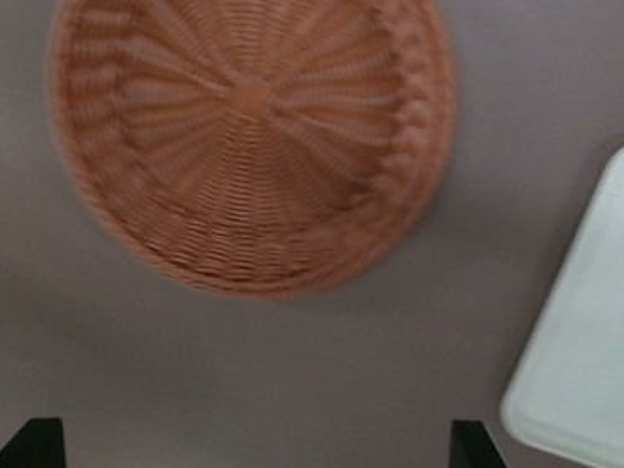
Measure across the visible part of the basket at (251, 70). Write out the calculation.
Actual size ~ 28.8 cm
Edge pixels: (51, 87), (453, 87)
Size in pixels = 453 - 51 = 402 px
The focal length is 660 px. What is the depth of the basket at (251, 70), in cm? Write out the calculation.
Depth = focal length * actual size / size in pixels = 660 * 28.8 / 402 = 47.3 cm
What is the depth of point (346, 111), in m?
0.491
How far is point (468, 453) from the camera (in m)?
0.130
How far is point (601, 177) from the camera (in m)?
0.485
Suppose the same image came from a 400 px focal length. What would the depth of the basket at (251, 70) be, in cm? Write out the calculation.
Depth = focal length * actual size / size in pixels = 400 * 28.8 / 402 = 28.7 cm
